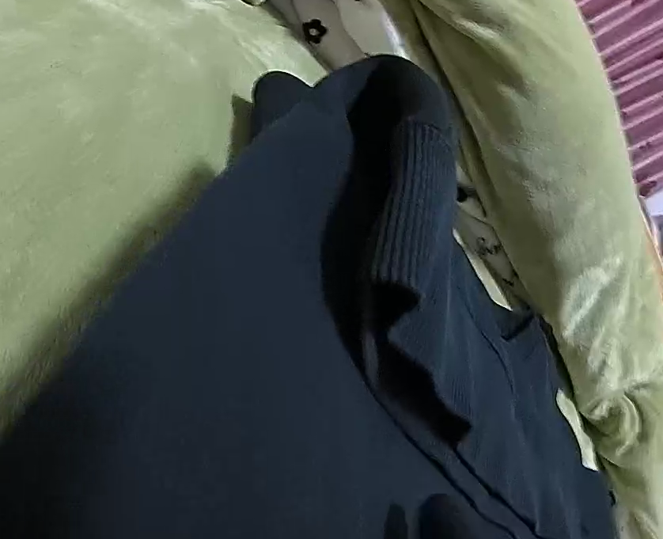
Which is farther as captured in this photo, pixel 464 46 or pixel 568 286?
pixel 568 286

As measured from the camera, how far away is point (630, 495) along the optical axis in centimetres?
55.3

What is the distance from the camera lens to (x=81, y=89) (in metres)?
0.16

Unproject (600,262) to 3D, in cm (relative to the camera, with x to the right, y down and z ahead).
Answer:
(28.6, -2.1, 46.1)

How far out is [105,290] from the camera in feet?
0.41

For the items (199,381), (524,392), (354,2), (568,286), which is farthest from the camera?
(568,286)

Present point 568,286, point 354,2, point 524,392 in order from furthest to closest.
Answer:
point 568,286 → point 354,2 → point 524,392

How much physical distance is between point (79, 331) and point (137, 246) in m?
0.04

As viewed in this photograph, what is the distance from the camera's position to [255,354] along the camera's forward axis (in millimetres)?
115

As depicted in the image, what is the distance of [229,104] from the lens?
247mm

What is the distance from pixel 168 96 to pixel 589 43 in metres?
0.44

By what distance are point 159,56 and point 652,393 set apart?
2.384ft

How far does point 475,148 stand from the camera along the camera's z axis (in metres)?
0.43

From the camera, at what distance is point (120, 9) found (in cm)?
22.3

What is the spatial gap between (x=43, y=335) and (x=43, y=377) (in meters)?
0.01

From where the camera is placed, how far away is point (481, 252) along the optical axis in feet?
1.65

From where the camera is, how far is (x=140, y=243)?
0.14 metres

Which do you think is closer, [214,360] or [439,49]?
[214,360]

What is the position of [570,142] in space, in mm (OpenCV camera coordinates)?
(222, -127, 406)

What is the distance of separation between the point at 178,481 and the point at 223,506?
0.037 feet

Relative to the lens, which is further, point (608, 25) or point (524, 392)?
point (608, 25)

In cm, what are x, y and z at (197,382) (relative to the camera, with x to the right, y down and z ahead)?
(-2.9, 2.4, 9.9)

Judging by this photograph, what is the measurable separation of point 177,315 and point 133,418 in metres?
0.03
